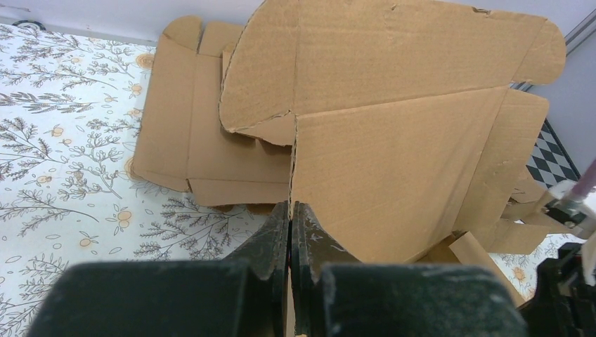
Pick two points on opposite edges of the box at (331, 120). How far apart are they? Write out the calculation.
Physical size ≈ 46.0 cm
Endpoints: (148, 93), (530, 151)
Apparent size = √((530 - 148)² + (151 - 93)²) = 386 px
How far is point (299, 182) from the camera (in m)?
0.164
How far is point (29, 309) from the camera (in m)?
0.255
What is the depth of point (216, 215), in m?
0.355
